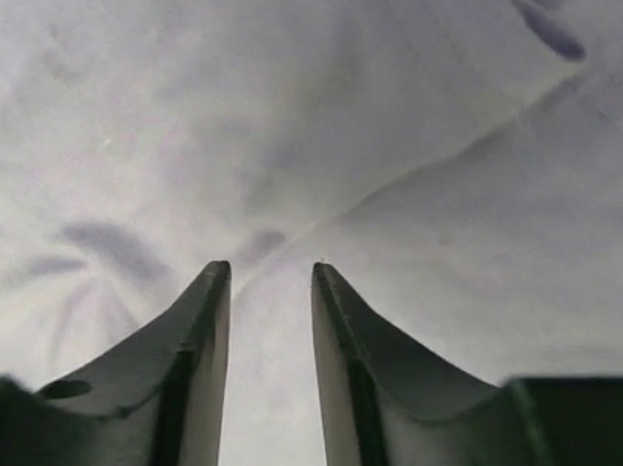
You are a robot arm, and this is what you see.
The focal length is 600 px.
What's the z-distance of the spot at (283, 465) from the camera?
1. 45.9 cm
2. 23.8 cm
2
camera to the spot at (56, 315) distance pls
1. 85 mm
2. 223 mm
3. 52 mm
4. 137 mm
2
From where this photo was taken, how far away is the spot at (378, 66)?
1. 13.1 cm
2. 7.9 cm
1
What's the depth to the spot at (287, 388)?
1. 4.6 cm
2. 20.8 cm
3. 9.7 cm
2
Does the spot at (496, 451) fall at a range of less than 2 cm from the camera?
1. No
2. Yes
1
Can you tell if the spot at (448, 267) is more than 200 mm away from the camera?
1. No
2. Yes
1
